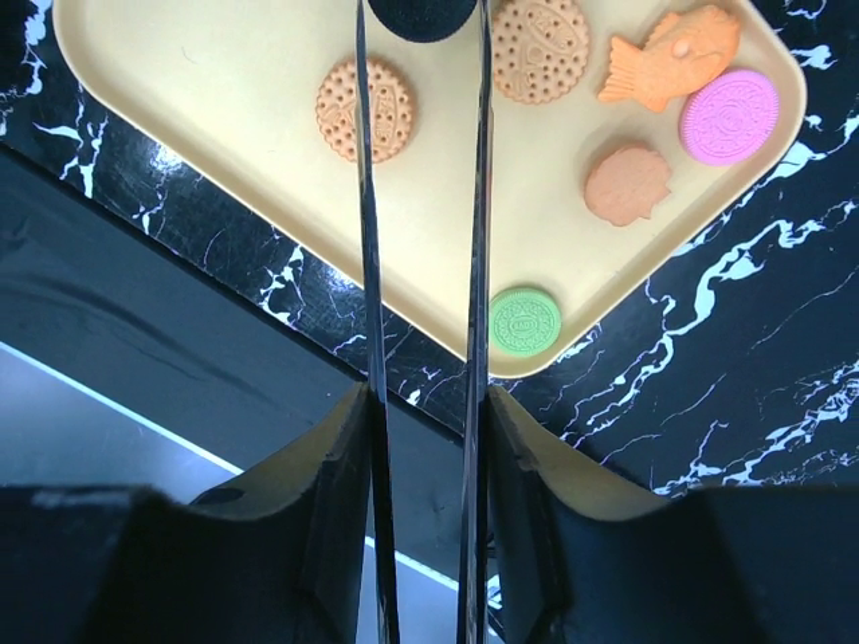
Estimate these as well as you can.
With the photo rotated by one half turn, is the yellow fish to the left or right of the tan cookie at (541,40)?
Left.
In standard image pixel coordinates, would the check x(the yellow fish) < x(the tan cookie) pass?
No.
Would someone who claims the tray at (216,77) lies right of the image centre be mistaken?
Yes.
